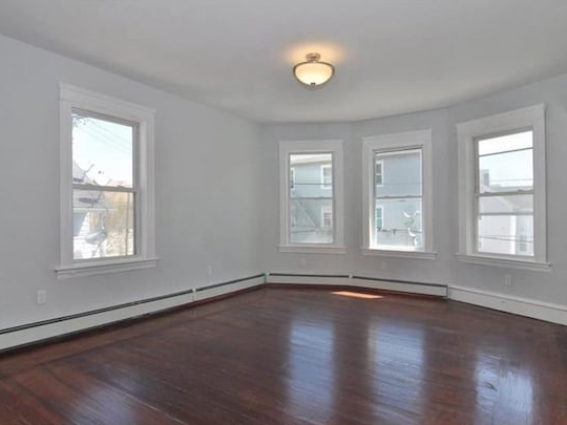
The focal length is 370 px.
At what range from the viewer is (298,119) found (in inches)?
225

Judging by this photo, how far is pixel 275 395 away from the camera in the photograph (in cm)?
237

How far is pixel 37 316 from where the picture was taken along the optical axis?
3163 millimetres

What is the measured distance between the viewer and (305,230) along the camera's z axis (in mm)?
6100

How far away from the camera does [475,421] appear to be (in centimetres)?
213

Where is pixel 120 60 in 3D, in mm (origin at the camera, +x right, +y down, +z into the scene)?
(-1556, -1450, 3483)

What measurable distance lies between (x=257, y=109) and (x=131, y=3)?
272 centimetres

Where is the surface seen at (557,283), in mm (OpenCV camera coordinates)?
(2872, 751, 4087)

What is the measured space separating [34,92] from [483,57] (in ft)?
13.4

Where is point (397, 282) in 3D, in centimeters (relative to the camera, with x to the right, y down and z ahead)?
(165, 102, 553)

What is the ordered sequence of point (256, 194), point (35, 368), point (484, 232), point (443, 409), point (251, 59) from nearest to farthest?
1. point (443, 409)
2. point (35, 368)
3. point (251, 59)
4. point (484, 232)
5. point (256, 194)

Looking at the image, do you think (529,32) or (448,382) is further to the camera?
(529,32)

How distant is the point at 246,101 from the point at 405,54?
2.09 metres

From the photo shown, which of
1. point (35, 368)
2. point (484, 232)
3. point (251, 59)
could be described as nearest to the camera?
point (35, 368)

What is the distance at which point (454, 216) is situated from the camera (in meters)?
5.14

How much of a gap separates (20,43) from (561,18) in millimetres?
4307

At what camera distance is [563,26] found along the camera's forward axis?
3020mm

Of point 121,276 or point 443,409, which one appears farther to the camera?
point 121,276

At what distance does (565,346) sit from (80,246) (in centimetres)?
451

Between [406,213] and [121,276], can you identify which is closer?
[121,276]

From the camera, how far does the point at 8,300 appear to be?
2.98 meters

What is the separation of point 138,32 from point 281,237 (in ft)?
12.5

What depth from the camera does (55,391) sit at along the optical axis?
7.73 feet
